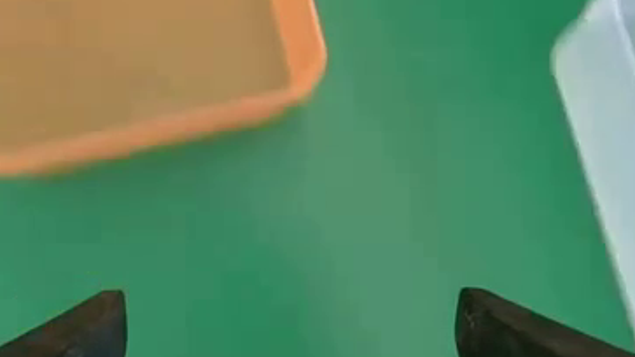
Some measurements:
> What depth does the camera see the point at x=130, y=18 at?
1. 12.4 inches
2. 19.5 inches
1
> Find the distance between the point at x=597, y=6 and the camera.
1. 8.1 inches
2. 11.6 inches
2
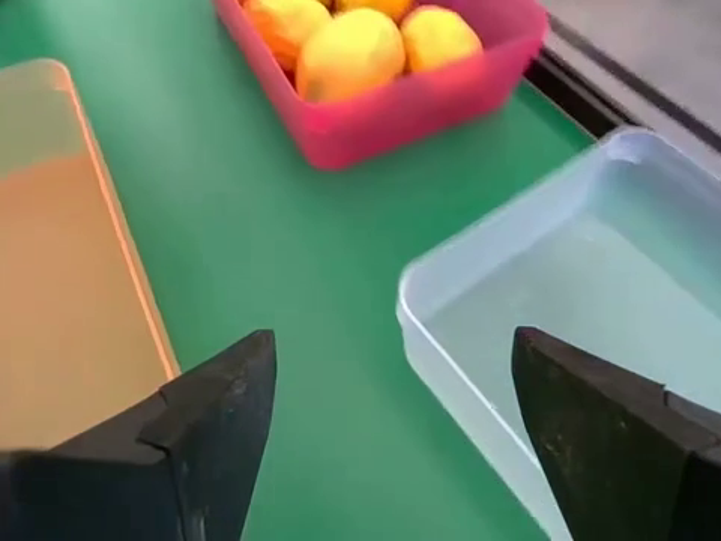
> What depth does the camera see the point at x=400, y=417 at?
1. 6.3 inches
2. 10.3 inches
2
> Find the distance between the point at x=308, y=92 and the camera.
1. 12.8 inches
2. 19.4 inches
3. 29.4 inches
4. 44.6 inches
1
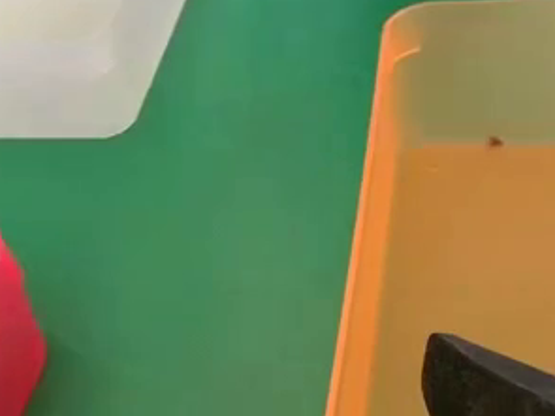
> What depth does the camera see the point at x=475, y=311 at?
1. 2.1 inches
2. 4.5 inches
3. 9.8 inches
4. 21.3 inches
3
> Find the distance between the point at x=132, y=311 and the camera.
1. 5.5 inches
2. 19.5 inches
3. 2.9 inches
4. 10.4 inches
4
